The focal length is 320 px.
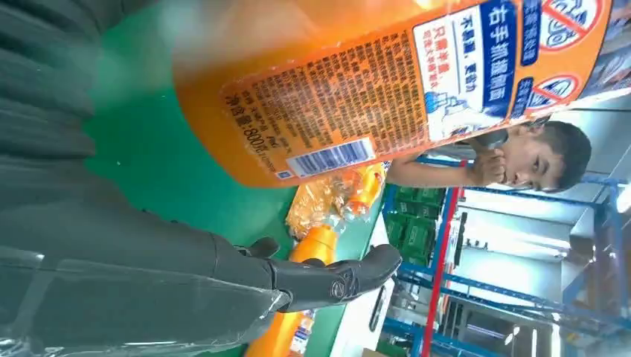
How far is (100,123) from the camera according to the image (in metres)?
0.240

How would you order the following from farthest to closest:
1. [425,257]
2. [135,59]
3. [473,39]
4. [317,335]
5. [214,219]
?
[425,257] → [317,335] → [214,219] → [135,59] → [473,39]

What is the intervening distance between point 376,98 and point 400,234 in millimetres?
2804

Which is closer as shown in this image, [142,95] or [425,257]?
[142,95]

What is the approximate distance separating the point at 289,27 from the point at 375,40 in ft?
0.080

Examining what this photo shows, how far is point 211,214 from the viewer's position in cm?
36.4

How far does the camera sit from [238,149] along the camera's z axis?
108 millimetres

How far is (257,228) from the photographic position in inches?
17.45

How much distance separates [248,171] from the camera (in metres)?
0.116

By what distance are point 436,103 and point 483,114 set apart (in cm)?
1.5

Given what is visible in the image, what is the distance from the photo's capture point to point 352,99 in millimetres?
91

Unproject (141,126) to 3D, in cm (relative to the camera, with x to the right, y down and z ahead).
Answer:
(-14.8, -4.7, 27.1)

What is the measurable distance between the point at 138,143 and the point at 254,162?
0.207 m

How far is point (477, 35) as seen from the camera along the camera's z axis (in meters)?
0.077

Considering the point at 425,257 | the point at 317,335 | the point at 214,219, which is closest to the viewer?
the point at 214,219

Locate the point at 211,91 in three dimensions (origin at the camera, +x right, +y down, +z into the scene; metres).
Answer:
(-0.032, -0.028, 0.098)

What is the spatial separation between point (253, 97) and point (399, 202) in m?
2.980

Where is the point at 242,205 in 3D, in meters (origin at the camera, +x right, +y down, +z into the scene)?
(-0.094, 0.032, 0.410)

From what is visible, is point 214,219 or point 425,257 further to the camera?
point 425,257

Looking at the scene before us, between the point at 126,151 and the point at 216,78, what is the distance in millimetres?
208

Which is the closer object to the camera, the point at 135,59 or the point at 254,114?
the point at 254,114

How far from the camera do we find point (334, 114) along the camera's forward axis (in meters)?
0.095

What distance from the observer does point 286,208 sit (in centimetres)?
50.0
